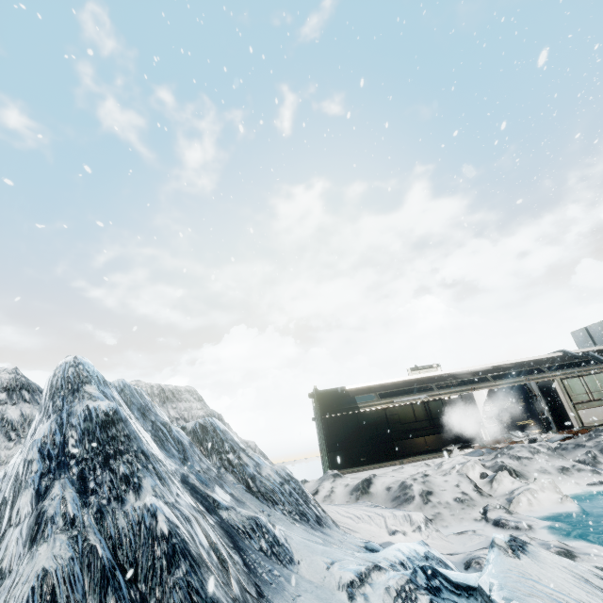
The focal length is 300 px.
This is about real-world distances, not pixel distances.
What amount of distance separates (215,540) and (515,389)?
29.7 meters

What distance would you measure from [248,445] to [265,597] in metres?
8.89

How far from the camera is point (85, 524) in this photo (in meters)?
3.56

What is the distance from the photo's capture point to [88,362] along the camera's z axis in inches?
248

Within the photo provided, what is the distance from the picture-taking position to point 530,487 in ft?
32.5

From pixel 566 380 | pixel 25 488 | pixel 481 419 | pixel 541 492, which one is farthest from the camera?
pixel 566 380

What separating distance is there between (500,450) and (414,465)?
3.95 meters

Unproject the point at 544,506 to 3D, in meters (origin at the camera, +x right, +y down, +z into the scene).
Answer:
(7.39, 6.24, 9.19)

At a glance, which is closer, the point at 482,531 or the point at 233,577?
the point at 233,577

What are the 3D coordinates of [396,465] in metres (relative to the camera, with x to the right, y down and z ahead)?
(4.83, 8.39, 15.38)

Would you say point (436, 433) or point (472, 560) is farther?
point (436, 433)

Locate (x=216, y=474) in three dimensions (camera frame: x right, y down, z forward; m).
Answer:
(-1.83, 3.71, 6.48)

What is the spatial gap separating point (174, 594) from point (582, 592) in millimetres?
4294

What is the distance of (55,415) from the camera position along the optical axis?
17.1 feet

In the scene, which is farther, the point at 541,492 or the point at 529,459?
the point at 529,459

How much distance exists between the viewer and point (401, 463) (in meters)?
15.5

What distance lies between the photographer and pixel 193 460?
6.23 m

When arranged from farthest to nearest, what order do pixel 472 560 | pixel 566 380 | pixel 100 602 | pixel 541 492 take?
pixel 566 380
pixel 541 492
pixel 472 560
pixel 100 602

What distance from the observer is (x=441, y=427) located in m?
16.8

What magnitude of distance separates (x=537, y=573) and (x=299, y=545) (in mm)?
3188

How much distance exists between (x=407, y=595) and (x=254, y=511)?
118 inches

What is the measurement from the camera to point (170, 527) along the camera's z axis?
3.49 meters

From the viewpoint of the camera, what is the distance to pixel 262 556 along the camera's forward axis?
4379 millimetres
